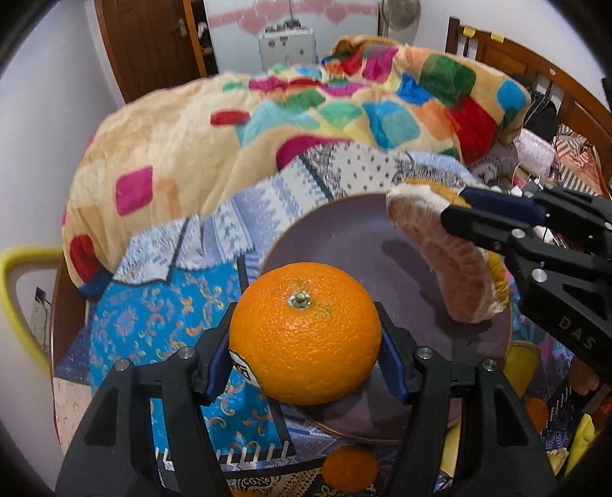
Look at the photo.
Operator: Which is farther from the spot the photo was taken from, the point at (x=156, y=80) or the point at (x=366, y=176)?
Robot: the point at (x=156, y=80)
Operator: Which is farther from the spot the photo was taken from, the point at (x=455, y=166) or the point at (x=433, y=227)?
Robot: the point at (x=455, y=166)
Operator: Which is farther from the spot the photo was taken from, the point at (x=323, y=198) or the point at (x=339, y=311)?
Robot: the point at (x=323, y=198)
